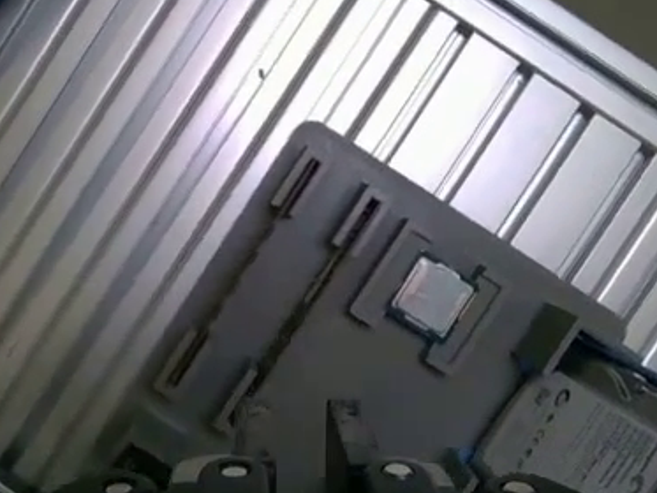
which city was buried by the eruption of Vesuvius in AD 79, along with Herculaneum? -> Pompeii was buried by that eruption.
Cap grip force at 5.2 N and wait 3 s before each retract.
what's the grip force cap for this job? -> 5.2 N
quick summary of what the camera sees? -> A dark grey plate with slotted holders and a shiny processor chip sits on a ribbed metal surface, with a labelled drive-like part at the lower right.
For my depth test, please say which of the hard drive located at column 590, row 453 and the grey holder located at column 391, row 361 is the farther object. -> grey holder
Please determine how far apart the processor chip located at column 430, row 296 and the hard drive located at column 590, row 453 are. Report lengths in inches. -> 4.0
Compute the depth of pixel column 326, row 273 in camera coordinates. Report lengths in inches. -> 14.2
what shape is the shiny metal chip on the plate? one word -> Square
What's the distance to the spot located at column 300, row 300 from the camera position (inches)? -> 14.4
